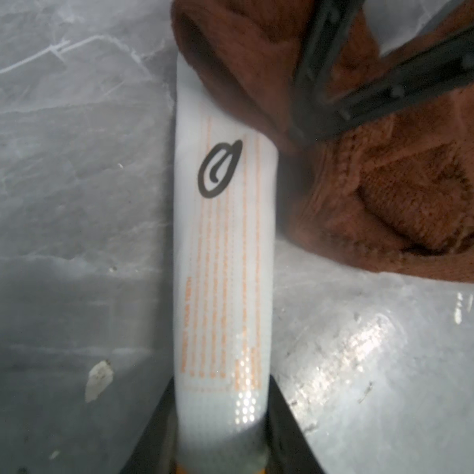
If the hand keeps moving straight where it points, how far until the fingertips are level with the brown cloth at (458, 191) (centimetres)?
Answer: about 4 cm
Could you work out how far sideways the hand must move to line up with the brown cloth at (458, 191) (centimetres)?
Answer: right 9 cm
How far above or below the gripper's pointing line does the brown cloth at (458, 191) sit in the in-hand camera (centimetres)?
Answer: up 5 cm
